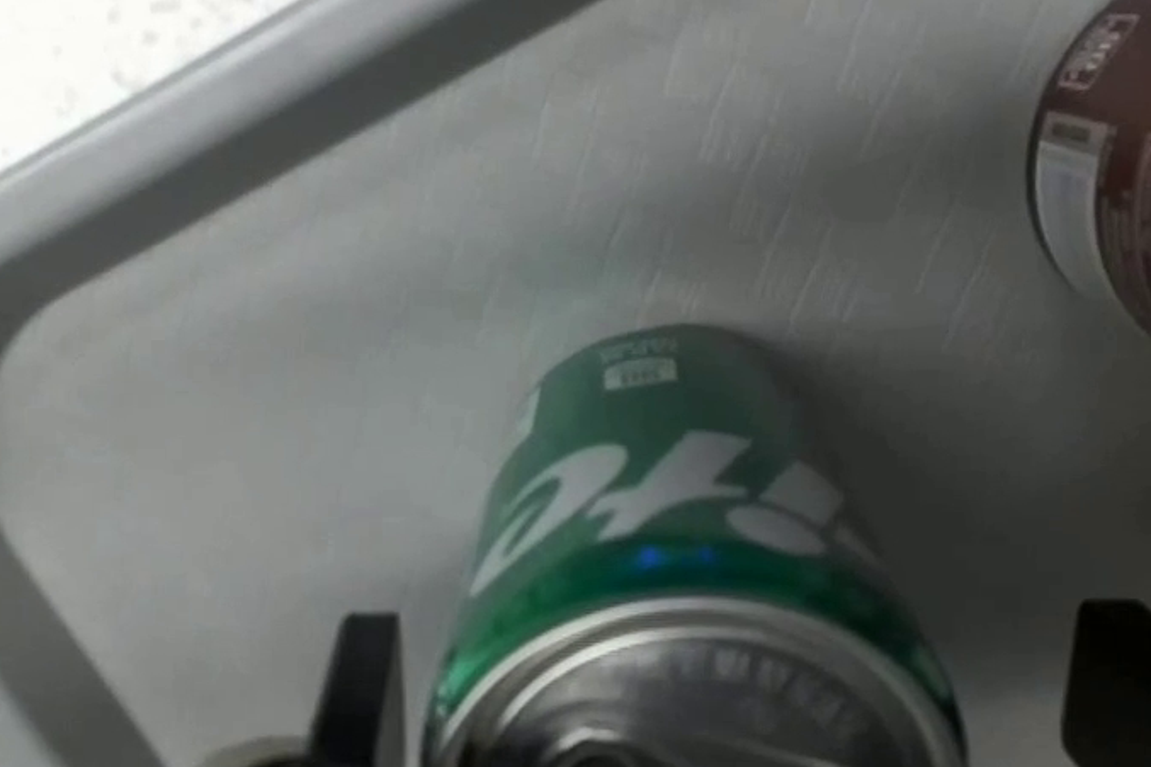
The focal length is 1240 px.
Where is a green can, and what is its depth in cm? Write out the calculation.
Location: (699, 720)
Edge pixels: (449, 653), (907, 613)
Apparent size = √((907 - 449)² + (653 - 613)²) = 460 px
Real size ≈ 4.7 cm
Distance from the camera = focal length · real size / apparent size = 1240 · 4.7 / 460 = 12.7 cm
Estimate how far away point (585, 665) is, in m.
0.122
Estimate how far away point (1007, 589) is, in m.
0.223
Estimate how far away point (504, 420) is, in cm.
21.7
